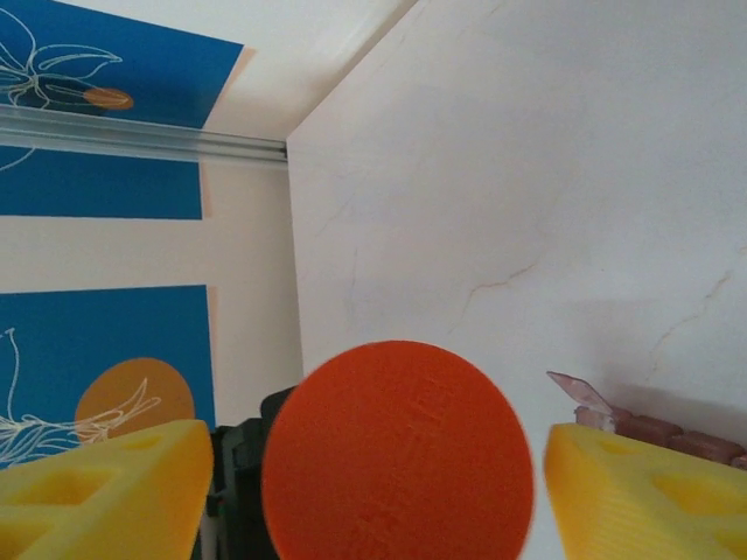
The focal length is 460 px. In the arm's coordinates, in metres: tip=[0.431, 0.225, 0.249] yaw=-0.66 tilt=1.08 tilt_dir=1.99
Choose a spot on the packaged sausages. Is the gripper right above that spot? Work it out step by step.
Packaged sausages: pixel (671, 438)
Where the gripper would land: (377, 443)
Gap right in the image ~ -0.046 m, after correcting for the viewing angle (in raw pixels, the point is right of the landing spot)
Gap up in the image ~ -0.057 m
Image right, in the arm's axes = (cos(yaw), sin(yaw)) = (cos(-0.66), sin(-0.66)) = (0.790, -0.613)
Image up, in the arm's axes = (-sin(yaw), cos(yaw)) = (0.613, 0.790)
Move = gap right * image right + gap up * image up = -0.046 * (0.790, -0.613) + (-0.057) * (0.613, 0.790) = (-0.071, -0.017) m
New position = tip + move = (0.431, 0.225) + (-0.071, -0.017) = (0.360, 0.208) m
Length of the move = sqrt((-0.071)**2 + (-0.017)**2) = 0.073 m
Lined up (within 0.02 m)? 0.073 >= 0.02, so no
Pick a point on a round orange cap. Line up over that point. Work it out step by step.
Round orange cap: pixel (397, 455)
Where the gripper would land: (377, 443)
Gap right in the image ~ 0.018 m
Gap up in the image ~ 0.006 m, after correcting for the viewing angle (in raw pixels, the point is below the landing spot)
Image right, in the arm's axes = (cos(yaw), sin(yaw)) = (cos(-0.66), sin(-0.66)) = (0.790, -0.613)
Image up, in the arm's axes = (-sin(yaw), cos(yaw)) = (0.613, 0.790)
Move = gap right * image right + gap up * image up = 0.018 * (0.790, -0.613) + 0.006 * (0.613, 0.790) = (0.018, -0.006) m
New position = tip + move = (0.431, 0.225) + (0.018, -0.006) = (0.449, 0.219) m
Length of the move = sqrt(0.018**2 + (-0.006)**2) = 0.019 m
Lined up to begin with (within 0.02 m)? 0.019 < 0.02, so yes
